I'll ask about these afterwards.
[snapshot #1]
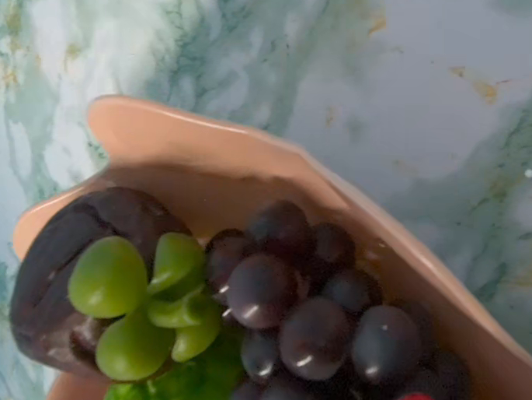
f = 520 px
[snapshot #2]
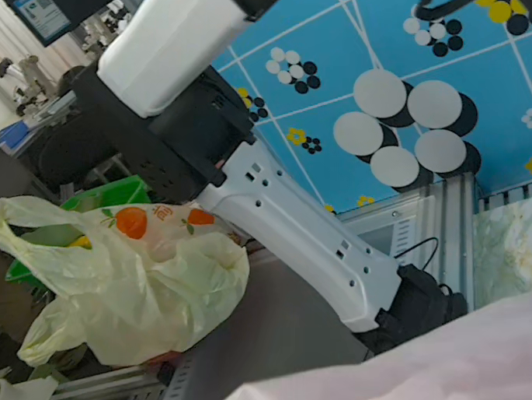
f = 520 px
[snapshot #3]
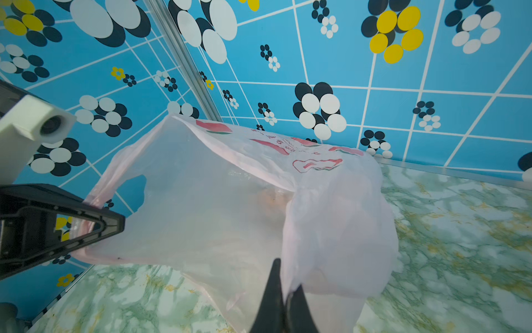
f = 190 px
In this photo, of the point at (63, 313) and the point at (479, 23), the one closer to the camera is the point at (479, 23).
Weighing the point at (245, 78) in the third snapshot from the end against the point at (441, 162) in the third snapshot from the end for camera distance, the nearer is the point at (441, 162) in the third snapshot from the end.
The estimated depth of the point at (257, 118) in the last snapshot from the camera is 68.3 centimetres.
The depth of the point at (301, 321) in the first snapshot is 13.4 centimetres.
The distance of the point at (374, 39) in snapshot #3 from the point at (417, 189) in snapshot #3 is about 30.6 centimetres.
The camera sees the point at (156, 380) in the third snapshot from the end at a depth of 17.1 centimetres.
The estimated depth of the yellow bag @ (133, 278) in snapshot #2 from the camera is 75.9 centimetres.
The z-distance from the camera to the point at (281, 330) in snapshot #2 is 79.1 centimetres.
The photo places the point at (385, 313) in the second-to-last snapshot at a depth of 49.9 centimetres.
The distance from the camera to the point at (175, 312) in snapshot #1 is 16.1 centimetres.
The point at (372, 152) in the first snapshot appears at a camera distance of 17.9 centimetres.
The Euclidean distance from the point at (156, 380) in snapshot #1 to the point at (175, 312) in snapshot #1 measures 2.4 centimetres.
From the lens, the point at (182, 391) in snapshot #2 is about 84.3 centimetres away.
